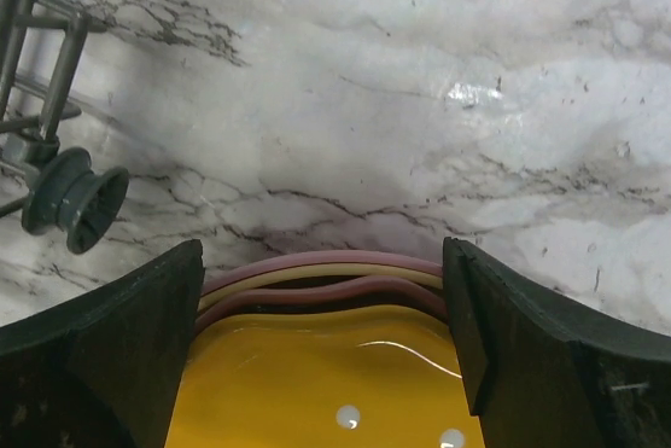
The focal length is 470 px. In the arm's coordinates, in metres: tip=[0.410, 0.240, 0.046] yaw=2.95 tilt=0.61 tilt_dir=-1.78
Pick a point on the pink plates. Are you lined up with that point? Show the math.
Pink plates: at (360, 257)
Going straight down, the gripper lands at: (325, 251)
Gap right in the image ≈ 0.011 m
Gap up in the image ≈ -0.003 m
Image right, in the arm's axes = (cos(yaw), sin(yaw)) = (cos(2.95), sin(2.95)) = (-0.982, 0.190)
Image up, in the arm's axes = (-sin(yaw), cos(yaw)) = (-0.190, -0.982)
Move = gap right × image right + gap up × image up = 0.011 × (-0.982, 0.190) + (-0.003) × (-0.190, -0.982) = (-0.010, 0.005) m
New position = tip + move = (0.410, 0.240) + (-0.010, 0.005) = (0.400, 0.245) m
Distance to move = √((-0.010)² + 0.005²) = 0.011 m
Lined up (within 0.02 m)? 0.011 < 0.02, so yes
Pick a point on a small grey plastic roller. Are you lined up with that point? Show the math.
Small grey plastic roller: at (75, 201)
Going straight down, the gripper lands at: (325, 251)
Gap right in the image ≈ -0.069 m
Gap up in the image ≈ 0.022 m
Image right, in the arm's axes = (cos(yaw), sin(yaw)) = (cos(2.95), sin(2.95)) = (-0.982, 0.190)
Image up, in the arm's axes = (-sin(yaw), cos(yaw)) = (-0.190, -0.982)
Move = gap right × image right + gap up × image up = -0.069 × (-0.982, 0.190) + 0.022 × (-0.190, -0.982) = (0.064, -0.035) m
New position = tip + move = (0.410, 0.240) + (0.064, -0.035) = (0.474, 0.205) m
Distance to move = √(0.064² + (-0.035)²) = 0.073 m
Lined up (within 0.02 m)? 0.073 ≥ 0.02, so no
